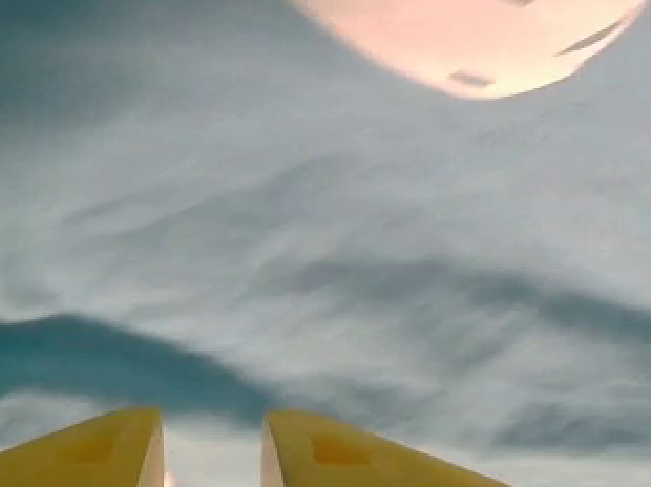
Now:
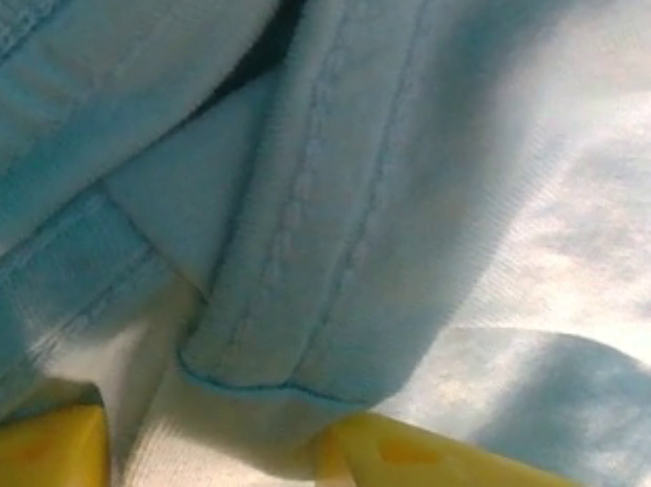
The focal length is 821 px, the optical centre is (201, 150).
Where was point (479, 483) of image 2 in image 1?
on the gripper
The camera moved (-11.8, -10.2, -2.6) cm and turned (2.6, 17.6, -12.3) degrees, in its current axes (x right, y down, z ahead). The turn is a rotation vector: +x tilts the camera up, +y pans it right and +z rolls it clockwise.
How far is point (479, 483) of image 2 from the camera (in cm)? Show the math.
Same point in image 1: it moves with the camera, so can't triangulate
Estimated depth ~ 7.2 cm
